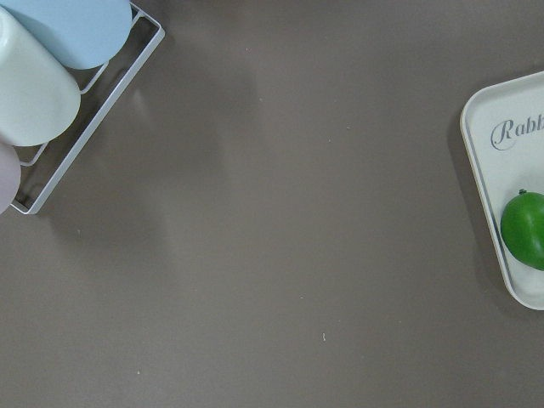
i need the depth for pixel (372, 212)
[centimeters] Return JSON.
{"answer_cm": 39.1}
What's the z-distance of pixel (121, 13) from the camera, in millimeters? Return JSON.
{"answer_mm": 301}
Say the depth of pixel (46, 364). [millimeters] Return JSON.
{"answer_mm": 394}
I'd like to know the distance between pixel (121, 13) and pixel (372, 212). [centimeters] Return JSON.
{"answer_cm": 27.8}
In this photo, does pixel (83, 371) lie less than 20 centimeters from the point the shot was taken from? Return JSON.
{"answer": false}
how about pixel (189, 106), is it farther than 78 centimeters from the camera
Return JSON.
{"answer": false}
